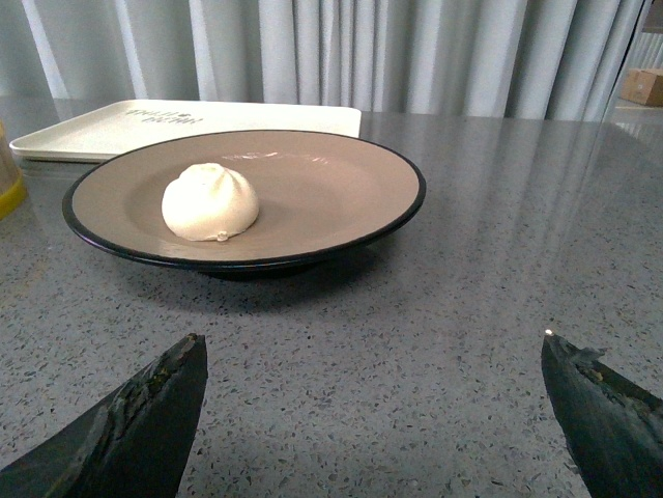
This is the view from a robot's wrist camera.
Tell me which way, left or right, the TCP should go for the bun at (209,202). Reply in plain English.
From the hand's current position, the bun at (209,202) is to the left.
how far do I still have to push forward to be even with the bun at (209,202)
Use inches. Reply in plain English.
The forward distance from the fingertips along the approach axis to the bun at (209,202) is 5.4 in.
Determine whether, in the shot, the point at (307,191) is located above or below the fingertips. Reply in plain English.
The point at (307,191) appears above the fingertips in the shot.
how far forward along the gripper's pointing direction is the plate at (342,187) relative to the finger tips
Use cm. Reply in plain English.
In the pointing direction, the distance still to close between the jaws and the plate at (342,187) is 21.5 cm.
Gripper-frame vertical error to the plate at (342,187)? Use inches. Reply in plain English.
The TCP, moving up or down in the gripper frame to center on the plate at (342,187), needs to go 1.6 in down.
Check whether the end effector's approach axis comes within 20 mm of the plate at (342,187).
no
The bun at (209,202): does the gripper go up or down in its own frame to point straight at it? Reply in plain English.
To aim directly at the bun at (209,202), the end effector must shift, in its own frame, down.
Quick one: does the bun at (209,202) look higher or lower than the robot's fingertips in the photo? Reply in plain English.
In the photo, the bun at (209,202) appears higher than the robot's fingertips.
